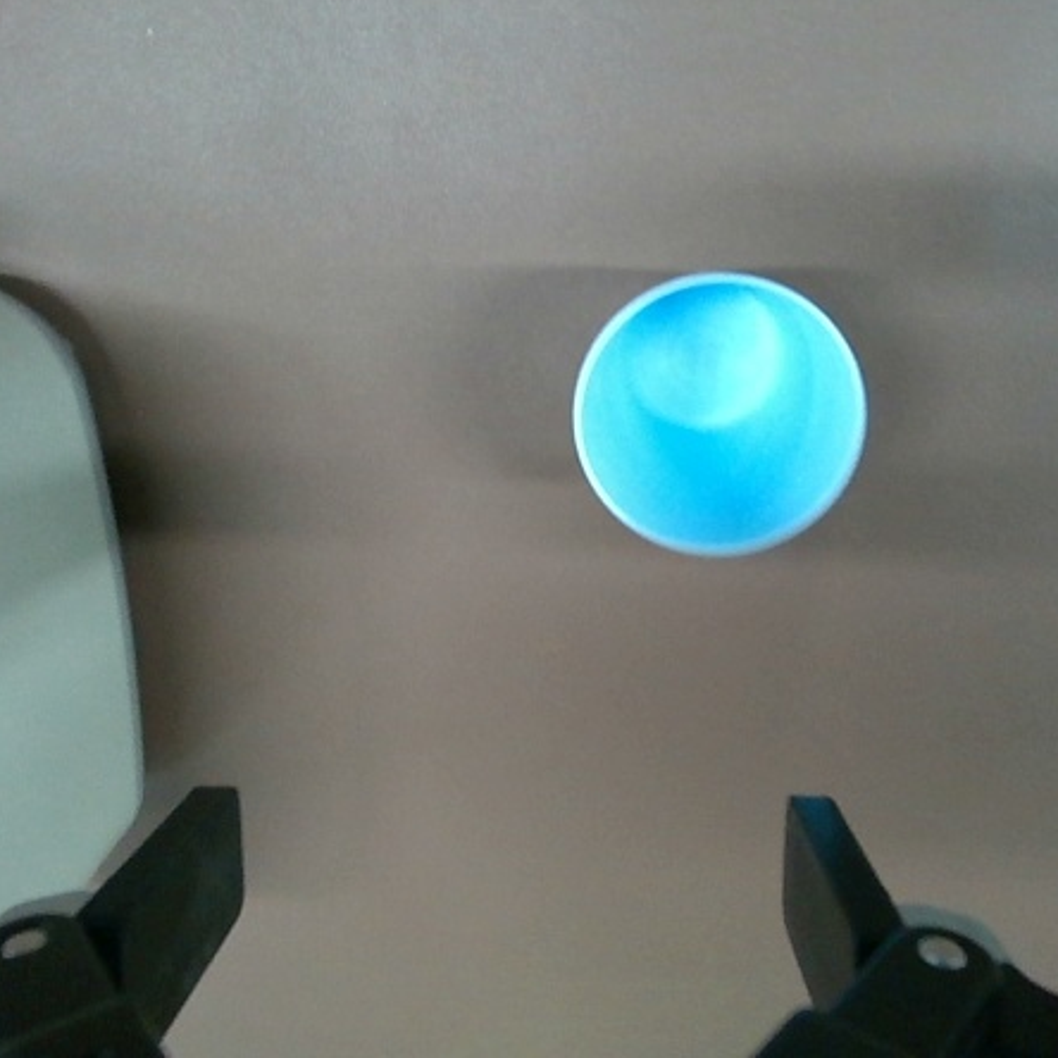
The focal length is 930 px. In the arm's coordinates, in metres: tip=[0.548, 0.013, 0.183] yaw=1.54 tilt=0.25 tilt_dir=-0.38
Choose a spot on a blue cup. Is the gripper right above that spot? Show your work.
Blue cup: pixel (720, 396)
Spot straight below the gripper: (588, 497)
Gap right in the image ≈ 0.047 m
Gap up in the image ≈ 0.039 m
Image right, in the arm's axes = (cos(yaw), sin(yaw)) = (cos(1.54), sin(1.54)) = (0.031, 1.000)
Image up, in the arm's axes = (-sin(yaw), cos(yaw)) = (-1.000, 0.031)
Move = gap right × image right + gap up × image up = 0.047 × (0.031, 1.000) + 0.039 × (-1.000, 0.031) = (-0.038, 0.048) m
Goal = tip + move = (0.548, 0.013) + (-0.038, 0.048) = (0.510, 0.061) m
Distance to move = √((-0.038)² + 0.048²) = 0.061 m
Lined up (within 0.02 m)? 0.061 ≥ 0.02, so no
